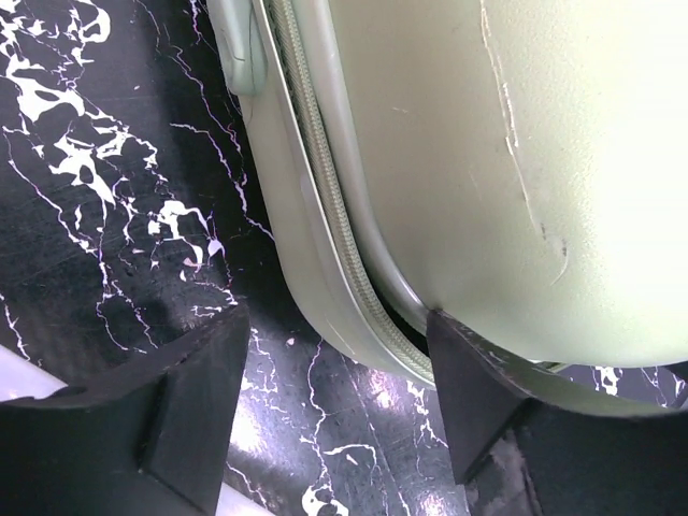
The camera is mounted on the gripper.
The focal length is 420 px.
Looking at this photo, what's the depth of point (298, 342)?
[a] 14.5 cm
[b] 4.4 cm
[c] 26.3 cm
[d] 8.0 cm
-> c
For the log: distance between point (298, 342) and point (671, 398)?
[a] 48.4 cm
[b] 22.2 cm
[c] 10.2 cm
[d] 105.3 cm
-> a
Find the depth of point (28, 343).
[a] 12.0 cm
[b] 19.5 cm
-> b
Can you measure point (60, 192) to point (283, 20)?
[a] 86.9 cm
[b] 47.9 cm
[c] 14.5 cm
[d] 26.3 cm
-> c
Of the two, point (283, 20) and point (86, 350), which is closest to the camera?
[a] point (283, 20)
[b] point (86, 350)
-> a
Point (671, 398) vs point (368, 174), which is nearer the lens?
[a] point (671, 398)
[b] point (368, 174)
-> b
Straight-line distance, point (368, 174) to point (28, 343)?
[a] 12.6 cm
[b] 17.9 cm
-> b
depth from camera for point (60, 192)
[a] 10.6 cm
[b] 20.9 cm
-> b
